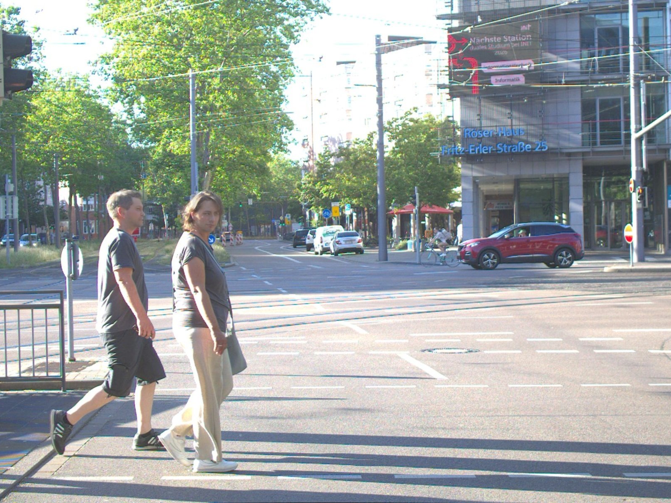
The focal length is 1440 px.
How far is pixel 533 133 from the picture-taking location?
6607 cm

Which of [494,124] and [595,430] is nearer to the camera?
[595,430]

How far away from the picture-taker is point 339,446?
33.6 ft

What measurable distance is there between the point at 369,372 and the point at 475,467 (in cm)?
633

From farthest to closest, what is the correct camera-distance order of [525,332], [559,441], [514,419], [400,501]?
[525,332], [514,419], [559,441], [400,501]

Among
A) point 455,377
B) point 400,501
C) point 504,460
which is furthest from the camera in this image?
point 455,377

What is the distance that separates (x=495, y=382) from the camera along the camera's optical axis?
48.1 feet

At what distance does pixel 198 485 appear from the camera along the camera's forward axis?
8.80m

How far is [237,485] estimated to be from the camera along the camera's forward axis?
872 centimetres

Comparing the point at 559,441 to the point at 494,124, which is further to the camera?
the point at 494,124

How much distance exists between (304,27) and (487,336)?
197ft

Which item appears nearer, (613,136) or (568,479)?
(568,479)

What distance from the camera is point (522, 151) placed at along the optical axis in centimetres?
6642

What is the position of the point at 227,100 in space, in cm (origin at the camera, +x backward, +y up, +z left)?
(-6882, 719, 519)

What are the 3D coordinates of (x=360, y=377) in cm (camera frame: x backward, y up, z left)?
(-1520, -132, -26)

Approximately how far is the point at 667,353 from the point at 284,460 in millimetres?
9295

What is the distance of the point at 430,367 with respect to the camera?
16.2m

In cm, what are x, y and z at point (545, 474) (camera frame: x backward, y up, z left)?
(-917, -141, -134)

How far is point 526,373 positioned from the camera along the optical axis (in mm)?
15619

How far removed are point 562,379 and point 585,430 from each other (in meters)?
3.93

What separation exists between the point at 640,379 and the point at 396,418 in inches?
153

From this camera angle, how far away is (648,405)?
41.7 feet

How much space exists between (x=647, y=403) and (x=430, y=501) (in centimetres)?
518
